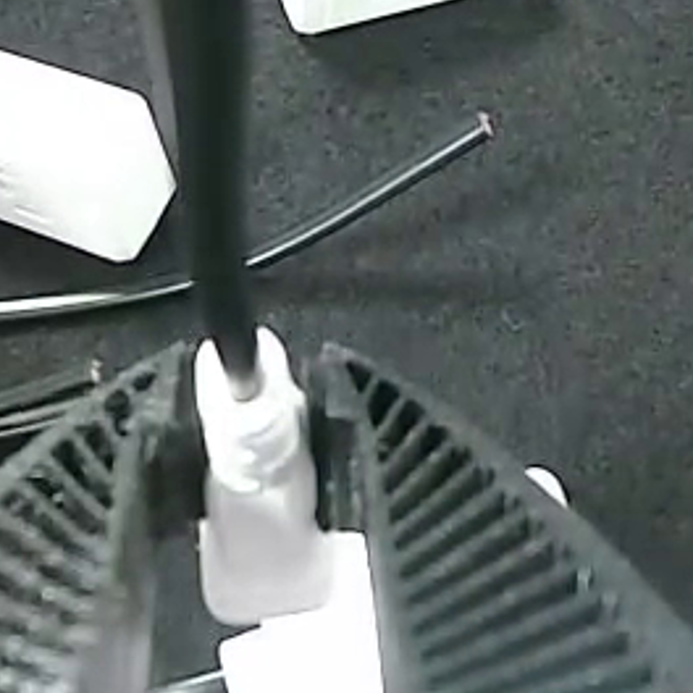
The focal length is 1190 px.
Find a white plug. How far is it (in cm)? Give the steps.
Position in the image: (261, 523)
Endpoints: (206, 484), (312, 468)
Size in the image = sqrt((312 - 206)^2 + (484 - 468)^2) = 107 px
Physical size ≈ 1.1 cm
Depth = focal length * physical size / size in the image = 1190 * 1.1 / 107 = 12.2 cm
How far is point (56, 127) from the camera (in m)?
0.201
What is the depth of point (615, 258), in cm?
21.4
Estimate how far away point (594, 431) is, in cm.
20.0
